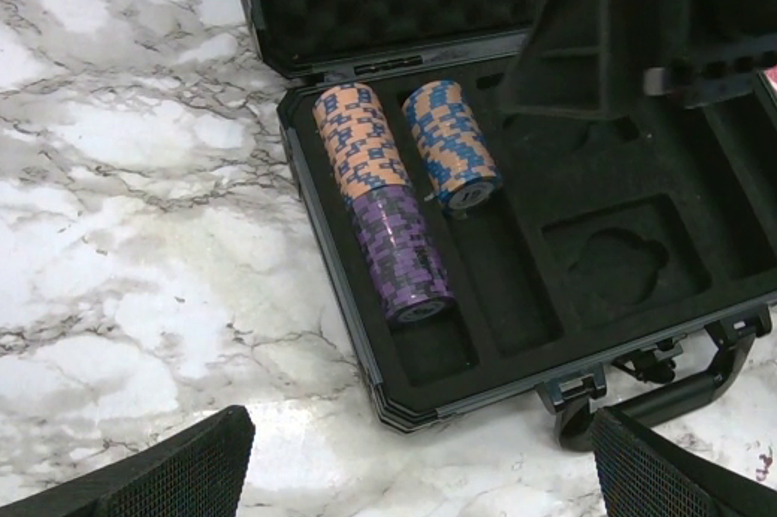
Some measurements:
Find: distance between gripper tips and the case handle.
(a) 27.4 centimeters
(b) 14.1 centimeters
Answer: (a)
